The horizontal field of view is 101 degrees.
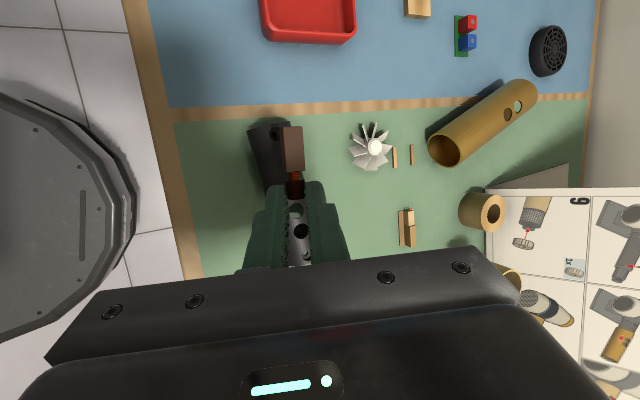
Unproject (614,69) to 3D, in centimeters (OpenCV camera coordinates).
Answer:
(43.0, -19.0, 38.6)

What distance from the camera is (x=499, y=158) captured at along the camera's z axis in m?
0.341

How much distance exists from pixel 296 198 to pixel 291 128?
0.040m

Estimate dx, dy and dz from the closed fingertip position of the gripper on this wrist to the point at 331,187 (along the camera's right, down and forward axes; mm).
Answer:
(25, -10, 86)

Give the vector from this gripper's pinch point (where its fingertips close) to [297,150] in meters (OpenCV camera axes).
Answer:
(0.001, -0.027, -0.010)

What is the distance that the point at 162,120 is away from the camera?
0.617 ft

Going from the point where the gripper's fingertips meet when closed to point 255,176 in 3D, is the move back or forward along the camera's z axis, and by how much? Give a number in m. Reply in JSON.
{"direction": "forward", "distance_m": 0.056}

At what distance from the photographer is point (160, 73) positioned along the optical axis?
0.603ft

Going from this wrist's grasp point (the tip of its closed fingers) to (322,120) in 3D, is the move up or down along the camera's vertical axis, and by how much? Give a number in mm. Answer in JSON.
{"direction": "up", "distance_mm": 69}

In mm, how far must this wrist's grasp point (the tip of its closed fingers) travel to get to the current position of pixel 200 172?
89

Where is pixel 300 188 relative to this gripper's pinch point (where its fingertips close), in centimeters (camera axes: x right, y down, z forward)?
(0.3, -0.5, -0.7)

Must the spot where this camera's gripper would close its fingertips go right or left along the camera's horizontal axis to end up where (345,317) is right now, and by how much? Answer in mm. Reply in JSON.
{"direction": "right", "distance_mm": 20}

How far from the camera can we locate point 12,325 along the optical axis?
1.889ft

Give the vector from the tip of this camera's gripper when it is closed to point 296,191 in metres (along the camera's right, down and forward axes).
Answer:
(0.001, -0.003, -0.008)

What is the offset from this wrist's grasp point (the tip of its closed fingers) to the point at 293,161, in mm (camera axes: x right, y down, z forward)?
(-1, -21, -10)

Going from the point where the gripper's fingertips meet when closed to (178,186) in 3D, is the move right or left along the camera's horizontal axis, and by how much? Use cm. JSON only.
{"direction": "left", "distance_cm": 9.2}

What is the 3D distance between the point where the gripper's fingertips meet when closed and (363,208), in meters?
0.120

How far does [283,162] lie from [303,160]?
0.039ft

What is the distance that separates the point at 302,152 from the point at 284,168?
14 millimetres

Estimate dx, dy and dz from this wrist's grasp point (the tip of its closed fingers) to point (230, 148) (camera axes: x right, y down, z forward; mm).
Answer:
(-56, -39, 45)
